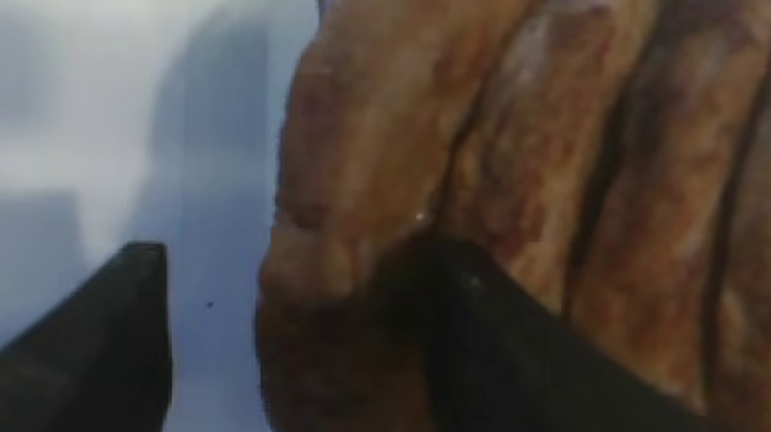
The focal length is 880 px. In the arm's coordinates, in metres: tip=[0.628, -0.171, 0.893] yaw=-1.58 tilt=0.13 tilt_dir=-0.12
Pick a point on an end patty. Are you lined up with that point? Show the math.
End patty: pixel (382, 192)
Going straight down, the gripper lands at: (302, 309)
Gap right in the image ≈ 0.010 m
Gap up in the image ≈ 0.019 m
Image right, in the arm's axes = (cos(yaw), sin(yaw)) = (cos(-1.58), sin(-1.58)) = (-0.009, -1.000)
Image up, in the arm's axes = (-sin(yaw), cos(yaw)) = (1.000, -0.009)
Move = gap right × image right + gap up × image up = 0.010 × (-0.009, -1.000) + 0.019 × (1.000, -0.009) = (0.019, -0.010) m
New position = tip + move = (0.628, -0.171) + (0.019, -0.010) = (0.647, -0.181) m
Distance to move = √(0.019² + (-0.010)²) = 0.021 m
Lined up (within 0.02 m)? 0.021 ≥ 0.02, so no
